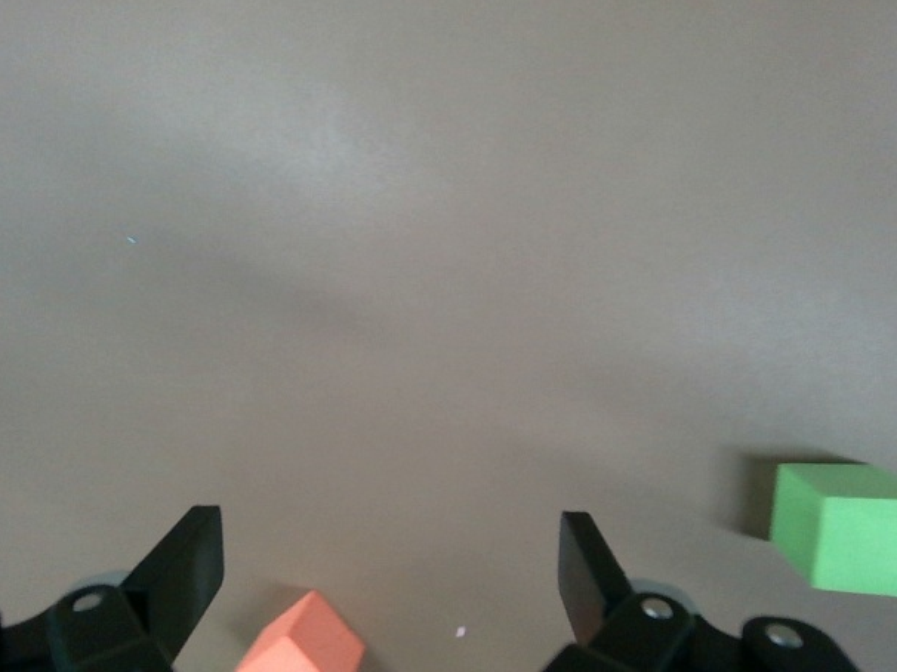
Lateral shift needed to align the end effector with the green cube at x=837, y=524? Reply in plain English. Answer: Lining my fingers up with the green cube at x=837, y=524 takes a sideways move of 254 mm to the right.
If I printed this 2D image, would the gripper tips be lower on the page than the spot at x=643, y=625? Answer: No.
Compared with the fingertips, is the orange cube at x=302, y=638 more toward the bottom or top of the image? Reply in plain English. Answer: The orange cube at x=302, y=638 is nearer the bottom of the image than the fingertips.
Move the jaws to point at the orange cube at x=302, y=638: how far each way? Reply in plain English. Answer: Lining the jaws up with the orange cube at x=302, y=638 requires a translation of 82 mm to the left and 189 mm down.
